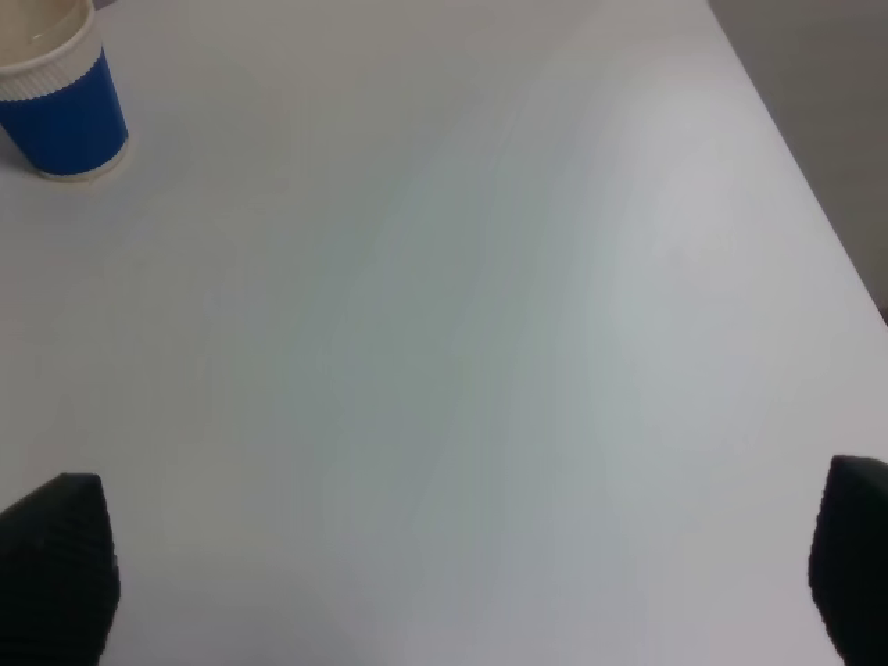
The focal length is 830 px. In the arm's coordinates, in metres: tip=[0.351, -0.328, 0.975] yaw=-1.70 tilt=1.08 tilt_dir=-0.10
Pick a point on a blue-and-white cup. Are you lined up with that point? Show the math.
Blue-and-white cup: pixel (56, 104)
Where the gripper would land if it went straight down: below the picture
Gap right in the picture ≈ -0.206 m
Gap up in the picture ≈ 0.312 m
Picture right, in the arm's axes = (cos(yaw), sin(yaw)) = (cos(-1.70), sin(-1.70)) = (-0.129, -0.992)
Picture up, in the arm's axes = (-sin(yaw), cos(yaw)) = (0.992, -0.129)
Move = gap right × picture right + gap up × picture up = -0.206 × (-0.129, -0.992) + 0.312 × (0.992, -0.129) = (0.336, 0.164) m
Goal = tip + move = (0.351, -0.328) + (0.336, 0.164) = (0.687, -0.164) m
Length of the move = √(0.336² + 0.164²) = 0.374 m
Lined up (within 0.02 m)? 0.374 ≥ 0.02, so no
